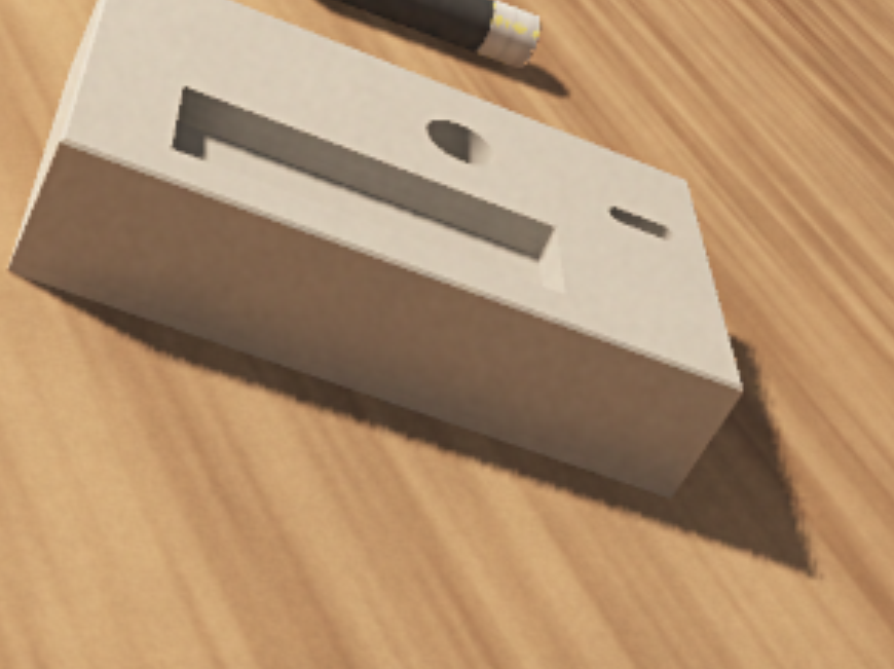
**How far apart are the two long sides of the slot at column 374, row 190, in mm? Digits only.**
17

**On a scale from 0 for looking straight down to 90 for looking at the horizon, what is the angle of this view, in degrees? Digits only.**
59

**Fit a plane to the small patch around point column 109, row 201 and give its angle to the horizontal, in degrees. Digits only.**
90

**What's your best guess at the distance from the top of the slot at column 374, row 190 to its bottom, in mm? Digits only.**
5

